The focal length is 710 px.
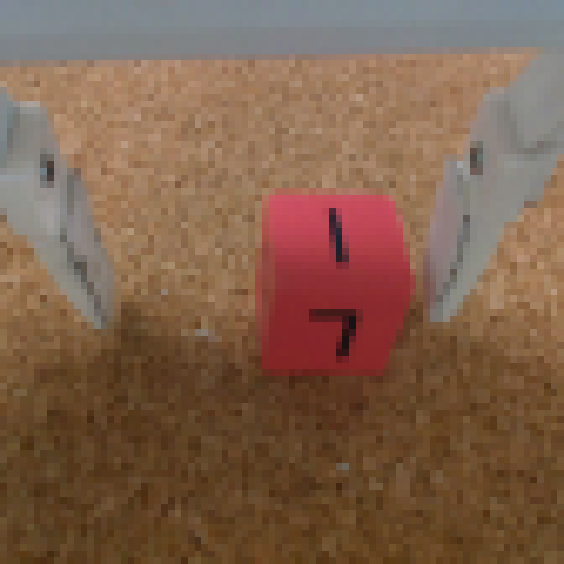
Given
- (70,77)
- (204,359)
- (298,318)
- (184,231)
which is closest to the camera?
(298,318)

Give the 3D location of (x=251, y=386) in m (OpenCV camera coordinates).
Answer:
(-0.009, 0.026, 0.180)

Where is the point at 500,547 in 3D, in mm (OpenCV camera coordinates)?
(47, 59, 160)

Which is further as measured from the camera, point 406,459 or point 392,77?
point 392,77

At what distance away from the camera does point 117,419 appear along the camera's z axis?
17.0 cm

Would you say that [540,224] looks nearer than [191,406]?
No

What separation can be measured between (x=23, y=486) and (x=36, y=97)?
0.145 m

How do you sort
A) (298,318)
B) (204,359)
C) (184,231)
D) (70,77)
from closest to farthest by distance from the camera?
(298,318)
(204,359)
(184,231)
(70,77)

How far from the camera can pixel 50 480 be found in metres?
0.159

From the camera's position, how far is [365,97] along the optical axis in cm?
27.0

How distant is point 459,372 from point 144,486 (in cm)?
8.7

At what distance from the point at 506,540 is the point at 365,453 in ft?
0.120

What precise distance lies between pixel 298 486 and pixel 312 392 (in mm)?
26

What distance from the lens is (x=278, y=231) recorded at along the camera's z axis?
0.159 metres

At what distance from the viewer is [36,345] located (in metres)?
0.182

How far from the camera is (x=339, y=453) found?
171 millimetres

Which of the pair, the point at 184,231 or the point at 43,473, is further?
the point at 184,231

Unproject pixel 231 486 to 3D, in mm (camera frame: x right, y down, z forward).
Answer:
(-13, 47, 162)

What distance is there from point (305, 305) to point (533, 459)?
71 millimetres

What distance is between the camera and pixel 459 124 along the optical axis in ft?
0.865

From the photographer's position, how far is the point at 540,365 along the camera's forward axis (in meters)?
0.194

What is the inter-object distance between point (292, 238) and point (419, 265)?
6.7cm

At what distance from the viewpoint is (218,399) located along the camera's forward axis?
6.96 inches
